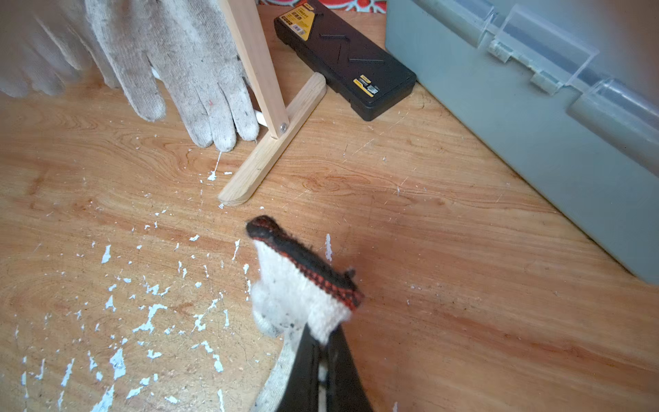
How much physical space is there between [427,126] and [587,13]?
0.155 meters

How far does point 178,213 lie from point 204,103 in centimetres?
12.9

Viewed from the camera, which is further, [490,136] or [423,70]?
[423,70]

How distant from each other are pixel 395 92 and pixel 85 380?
0.440 m

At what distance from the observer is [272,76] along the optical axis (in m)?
0.242

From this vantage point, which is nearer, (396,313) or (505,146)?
(396,313)

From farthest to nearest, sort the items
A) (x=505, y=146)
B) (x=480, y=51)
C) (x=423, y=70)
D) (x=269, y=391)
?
(x=423, y=70) → (x=505, y=146) → (x=480, y=51) → (x=269, y=391)

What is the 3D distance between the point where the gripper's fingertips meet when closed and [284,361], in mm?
143

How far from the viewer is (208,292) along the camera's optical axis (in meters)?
0.240

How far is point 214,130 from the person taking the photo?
0.993 feet

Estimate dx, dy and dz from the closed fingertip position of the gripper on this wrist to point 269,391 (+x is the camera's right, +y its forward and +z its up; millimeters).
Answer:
(-46, 104, -103)

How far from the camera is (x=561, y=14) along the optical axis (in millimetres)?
172

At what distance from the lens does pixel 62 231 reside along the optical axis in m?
0.280

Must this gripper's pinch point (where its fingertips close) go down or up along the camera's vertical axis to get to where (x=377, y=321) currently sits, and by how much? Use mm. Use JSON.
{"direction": "down", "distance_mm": 56}

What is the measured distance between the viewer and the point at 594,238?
226 millimetres

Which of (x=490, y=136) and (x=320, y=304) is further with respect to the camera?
(x=490, y=136)

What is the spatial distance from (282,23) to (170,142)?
0.252 metres

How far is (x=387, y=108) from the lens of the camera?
1.044ft

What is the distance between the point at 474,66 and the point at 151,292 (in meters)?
0.401

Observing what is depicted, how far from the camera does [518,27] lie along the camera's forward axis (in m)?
0.190

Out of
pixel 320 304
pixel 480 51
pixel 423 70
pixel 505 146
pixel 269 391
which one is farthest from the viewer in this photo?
pixel 423 70

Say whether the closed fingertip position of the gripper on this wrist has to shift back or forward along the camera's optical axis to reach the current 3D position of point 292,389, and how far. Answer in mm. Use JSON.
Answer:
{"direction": "back", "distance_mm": 34}

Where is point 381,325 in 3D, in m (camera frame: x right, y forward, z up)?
(0.055, 0.217, -0.109)

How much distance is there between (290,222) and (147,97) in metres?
0.197

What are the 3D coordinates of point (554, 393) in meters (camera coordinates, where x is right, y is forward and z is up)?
(0.190, 0.189, -0.147)

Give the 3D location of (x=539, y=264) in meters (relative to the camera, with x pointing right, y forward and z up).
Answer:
(0.216, 0.228, -0.059)

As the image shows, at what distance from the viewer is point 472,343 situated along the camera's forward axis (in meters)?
0.206
